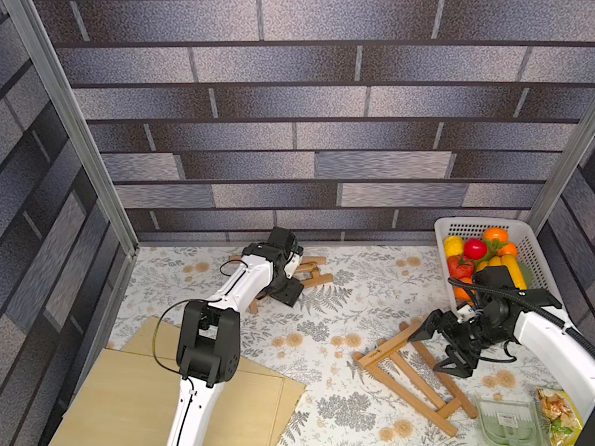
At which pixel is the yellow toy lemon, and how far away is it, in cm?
(453, 246), 114.0 cm
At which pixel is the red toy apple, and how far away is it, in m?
(475, 249), 1.090 m
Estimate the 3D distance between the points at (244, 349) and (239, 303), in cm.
33.7
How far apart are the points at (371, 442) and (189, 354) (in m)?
0.44
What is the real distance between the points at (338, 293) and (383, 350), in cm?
22.6
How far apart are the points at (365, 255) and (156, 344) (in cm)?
72.9
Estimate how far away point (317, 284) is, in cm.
113.4
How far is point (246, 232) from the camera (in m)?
1.25
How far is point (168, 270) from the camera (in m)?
1.18
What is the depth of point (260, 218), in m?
1.22
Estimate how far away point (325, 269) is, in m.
1.18
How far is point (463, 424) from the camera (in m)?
0.89
